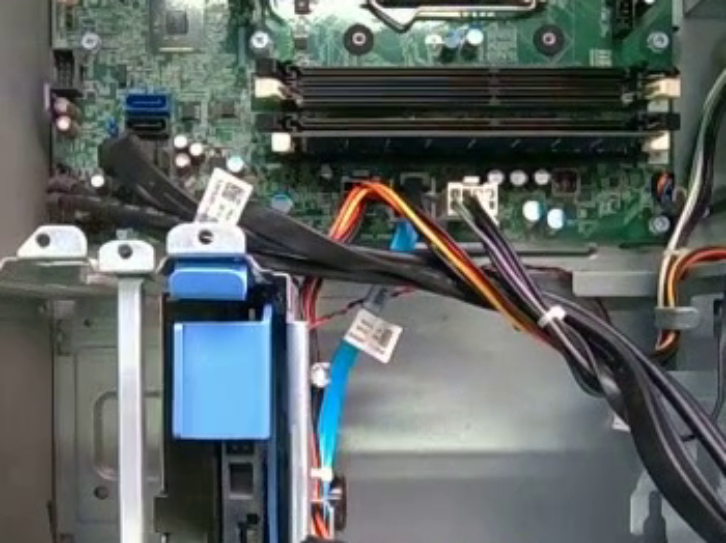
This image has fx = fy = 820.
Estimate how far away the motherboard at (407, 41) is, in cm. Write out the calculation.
Actual size ≈ 24.3 cm
Edges: (54, 41), (673, 41)
Size in the image = 673 - 54 = 619 px
Distance = focal length · actual size / size in the image = 820 · 24.3 / 619 = 32.2 cm
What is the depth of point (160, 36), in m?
0.320
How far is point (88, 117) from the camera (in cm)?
32.0
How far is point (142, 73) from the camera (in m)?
0.320
